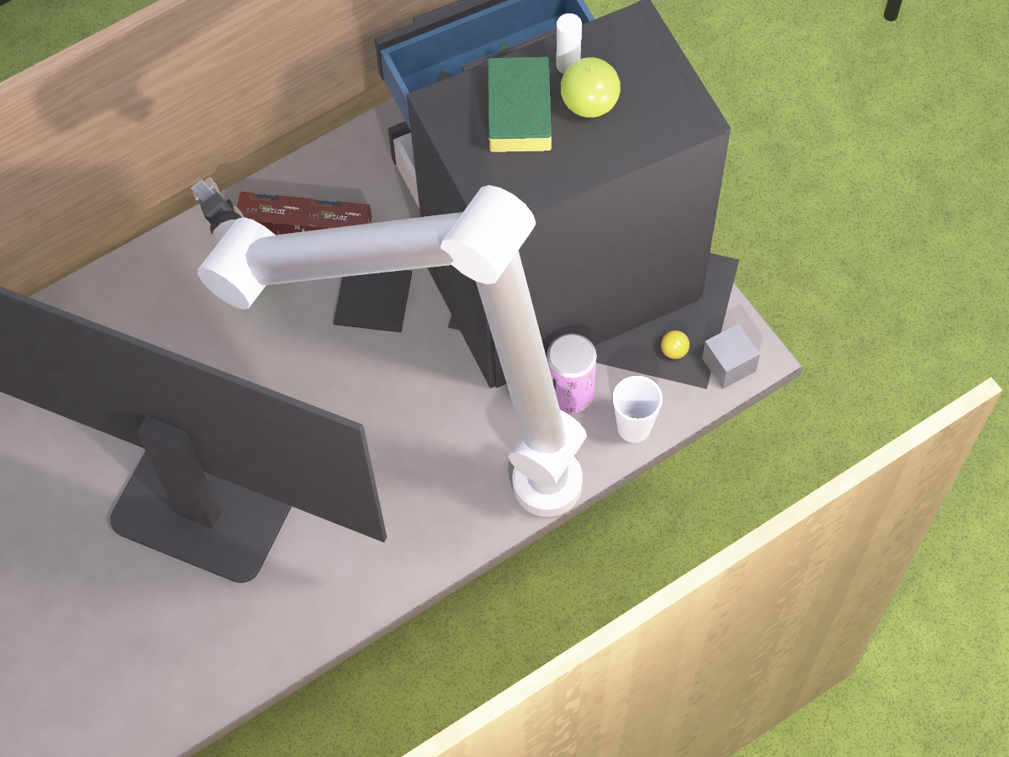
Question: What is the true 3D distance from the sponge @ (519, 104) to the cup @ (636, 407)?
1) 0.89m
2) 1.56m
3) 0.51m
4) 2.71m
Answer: 3)

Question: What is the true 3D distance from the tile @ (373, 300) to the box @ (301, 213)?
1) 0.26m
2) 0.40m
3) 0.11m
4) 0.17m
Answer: 4)

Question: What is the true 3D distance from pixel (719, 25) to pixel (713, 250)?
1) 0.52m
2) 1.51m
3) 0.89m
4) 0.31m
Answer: 1)

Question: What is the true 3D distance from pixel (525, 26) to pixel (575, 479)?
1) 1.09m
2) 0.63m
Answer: 2)

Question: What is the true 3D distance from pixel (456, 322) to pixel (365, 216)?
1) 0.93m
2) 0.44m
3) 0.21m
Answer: 3)

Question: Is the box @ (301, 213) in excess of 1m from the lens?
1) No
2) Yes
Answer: 2)

